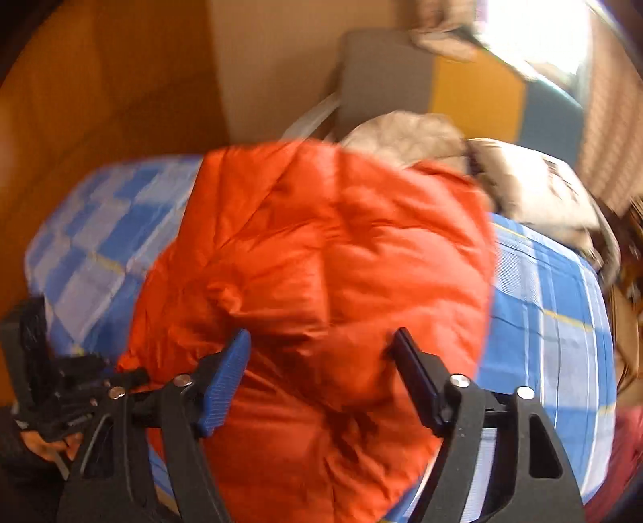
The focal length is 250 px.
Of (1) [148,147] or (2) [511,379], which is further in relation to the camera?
(1) [148,147]

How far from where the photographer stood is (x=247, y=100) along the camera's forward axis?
1.271 m

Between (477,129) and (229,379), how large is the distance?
3.364 ft

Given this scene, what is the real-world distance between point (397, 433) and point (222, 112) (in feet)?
6.102

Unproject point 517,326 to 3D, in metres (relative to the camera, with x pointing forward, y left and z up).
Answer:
(0.274, -0.282, -0.084)

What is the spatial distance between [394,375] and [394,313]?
0.031 meters

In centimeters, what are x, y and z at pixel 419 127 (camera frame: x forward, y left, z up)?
(70.0, -32.4, 47.6)

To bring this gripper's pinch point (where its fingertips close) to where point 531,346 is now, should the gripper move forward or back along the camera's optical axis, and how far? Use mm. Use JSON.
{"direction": "forward", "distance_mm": 122}

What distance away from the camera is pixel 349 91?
790 mm

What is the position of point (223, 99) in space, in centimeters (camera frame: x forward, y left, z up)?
(130.7, 68.2, 115.1)

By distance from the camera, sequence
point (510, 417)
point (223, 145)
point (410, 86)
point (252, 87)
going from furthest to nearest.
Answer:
1. point (223, 145)
2. point (252, 87)
3. point (410, 86)
4. point (510, 417)

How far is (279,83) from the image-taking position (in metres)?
1.126

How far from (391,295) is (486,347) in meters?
0.236

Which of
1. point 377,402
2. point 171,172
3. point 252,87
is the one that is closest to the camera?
point 377,402

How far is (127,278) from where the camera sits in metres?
0.327

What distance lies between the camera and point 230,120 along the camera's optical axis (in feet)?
4.703

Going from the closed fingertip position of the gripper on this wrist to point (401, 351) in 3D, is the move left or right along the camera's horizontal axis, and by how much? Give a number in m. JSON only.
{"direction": "right", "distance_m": 0.033}

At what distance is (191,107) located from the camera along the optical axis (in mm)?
1093

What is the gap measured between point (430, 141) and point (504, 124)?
35.1cm

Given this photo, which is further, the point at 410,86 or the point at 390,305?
the point at 410,86

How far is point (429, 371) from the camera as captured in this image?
80mm

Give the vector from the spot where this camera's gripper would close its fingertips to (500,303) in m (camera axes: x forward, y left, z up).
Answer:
(0.172, -0.261, -0.014)

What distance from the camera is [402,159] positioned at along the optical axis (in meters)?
0.714

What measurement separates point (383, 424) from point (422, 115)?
0.955m

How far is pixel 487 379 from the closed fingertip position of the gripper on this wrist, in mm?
240

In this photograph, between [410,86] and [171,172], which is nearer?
[171,172]

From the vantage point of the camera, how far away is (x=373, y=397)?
10.6 cm
